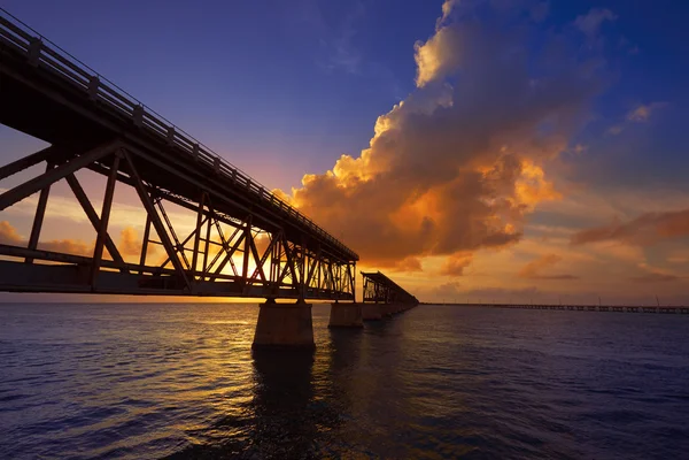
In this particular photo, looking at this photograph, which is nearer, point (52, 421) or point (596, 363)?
point (52, 421)

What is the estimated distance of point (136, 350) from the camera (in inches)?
1523

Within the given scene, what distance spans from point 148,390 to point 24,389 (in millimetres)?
7951

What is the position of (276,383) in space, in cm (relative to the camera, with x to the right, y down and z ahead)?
(-460, 1033, 2225)

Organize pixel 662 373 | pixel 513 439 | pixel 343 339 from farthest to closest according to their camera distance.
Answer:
pixel 343 339 → pixel 662 373 → pixel 513 439

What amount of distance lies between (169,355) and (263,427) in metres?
25.6

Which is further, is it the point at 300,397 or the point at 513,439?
the point at 300,397

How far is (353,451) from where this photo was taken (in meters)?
12.0

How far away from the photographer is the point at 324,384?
72.6 ft

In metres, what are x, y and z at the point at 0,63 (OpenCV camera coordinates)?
(-11.19, -5.40, 10.75)

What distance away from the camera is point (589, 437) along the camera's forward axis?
14.3 m

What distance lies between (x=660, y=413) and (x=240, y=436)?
74.2 ft

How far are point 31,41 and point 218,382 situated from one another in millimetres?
20436

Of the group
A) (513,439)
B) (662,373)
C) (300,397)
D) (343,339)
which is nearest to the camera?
(513,439)

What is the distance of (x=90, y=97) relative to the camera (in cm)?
1307

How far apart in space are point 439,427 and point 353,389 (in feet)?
24.8

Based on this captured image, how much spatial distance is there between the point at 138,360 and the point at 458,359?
31.8 metres

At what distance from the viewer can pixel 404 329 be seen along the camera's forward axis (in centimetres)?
7444

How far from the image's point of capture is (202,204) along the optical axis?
19.9m

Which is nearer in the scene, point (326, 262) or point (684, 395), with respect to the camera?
point (684, 395)

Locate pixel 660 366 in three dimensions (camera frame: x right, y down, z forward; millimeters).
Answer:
(33797, 14537, 35281)

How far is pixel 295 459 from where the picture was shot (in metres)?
11.4

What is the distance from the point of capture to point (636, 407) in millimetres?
19391
